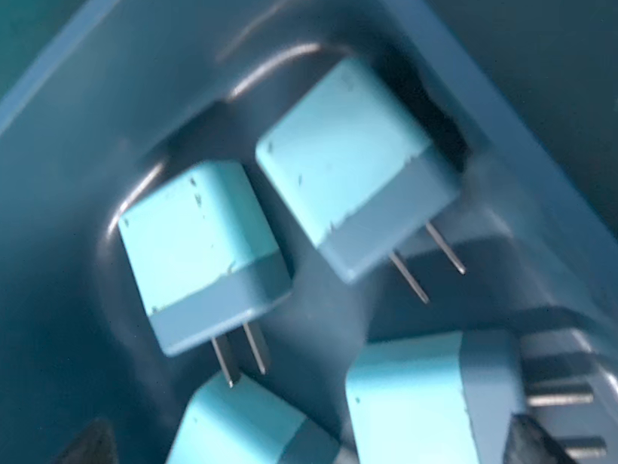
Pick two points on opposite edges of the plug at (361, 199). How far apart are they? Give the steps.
True size: about 4.0 cm
Edges: (310, 241), (433, 142)
Size in the image = sqrt((433 - 310)^2 + (241 - 142)^2) = 158 px
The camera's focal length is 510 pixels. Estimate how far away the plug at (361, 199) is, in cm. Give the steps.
Depth = focal length * true size / size in the image = 510 * 4.0 / 158 = 12.9 cm
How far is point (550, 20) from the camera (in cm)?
13.7
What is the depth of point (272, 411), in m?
0.16
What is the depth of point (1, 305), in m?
0.16
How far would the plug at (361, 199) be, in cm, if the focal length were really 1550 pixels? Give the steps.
Depth = focal length * true size / size in the image = 1550 * 4.0 / 158 = 39.2 cm
